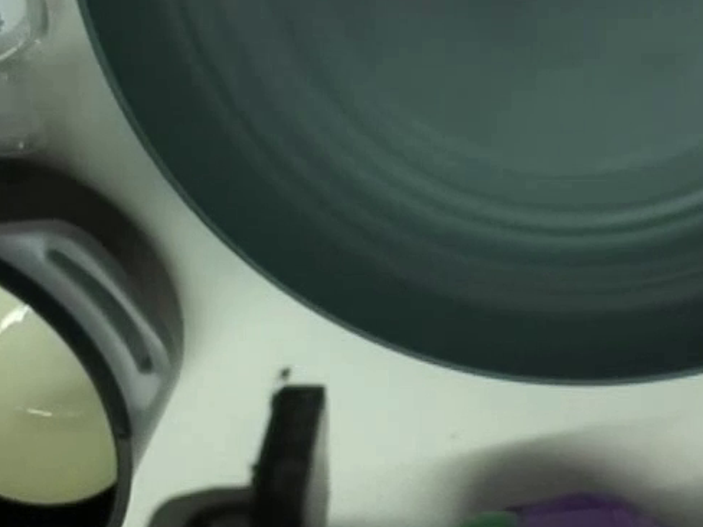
Looking through the camera, the spot at pixel <172, 236> is about 32.7 centimetres away.
The Euclidean distance from the spot at pixel <42, 520> to the spot at pixel <422, 326> measures 12.5 centimetres.
The estimated distance from the spot at pixel <329, 62> to the spot at pixel <365, 213> is 4.4 centimetres.
Out of the spot at pixel <422, 326> and the spot at pixel <270, 373>, closest to the camera is the spot at pixel <422, 326>.
The depth at the spot at pixel <329, 62> is 29.5 centimetres.
Relative to the camera, the spot at pixel <365, 213> sits at a depth of 30.8 centimetres.
